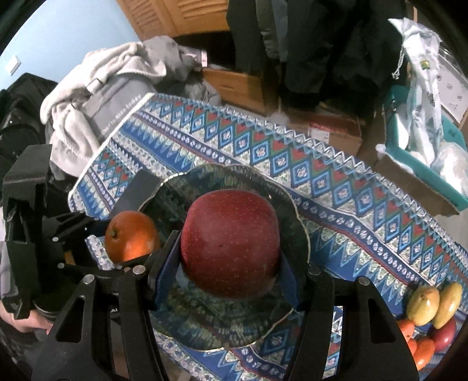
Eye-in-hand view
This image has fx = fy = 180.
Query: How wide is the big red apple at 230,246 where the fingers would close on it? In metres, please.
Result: Close to 0.058 metres.
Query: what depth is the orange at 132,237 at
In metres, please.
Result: The orange at 132,237 sits about 0.143 metres away.
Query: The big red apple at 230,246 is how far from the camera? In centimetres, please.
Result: Its depth is about 9.0 centimetres.
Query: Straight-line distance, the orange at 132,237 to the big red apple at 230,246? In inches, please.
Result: Just about 4.0 inches.
